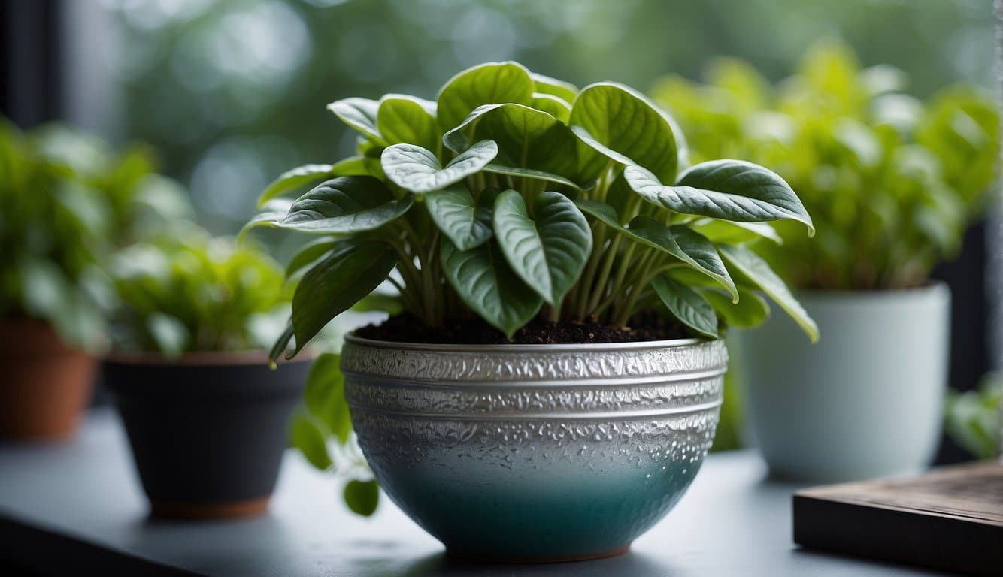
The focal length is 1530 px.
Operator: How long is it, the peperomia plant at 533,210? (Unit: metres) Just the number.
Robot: 0.249
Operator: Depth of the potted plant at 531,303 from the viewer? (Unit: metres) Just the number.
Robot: 0.643
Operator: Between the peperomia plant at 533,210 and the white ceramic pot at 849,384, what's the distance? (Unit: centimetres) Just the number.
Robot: 32.2
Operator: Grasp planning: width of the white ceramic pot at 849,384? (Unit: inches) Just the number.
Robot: 5.3
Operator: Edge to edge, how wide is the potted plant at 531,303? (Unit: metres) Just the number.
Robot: 0.248
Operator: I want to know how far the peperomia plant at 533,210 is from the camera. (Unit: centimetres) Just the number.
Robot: 67.4
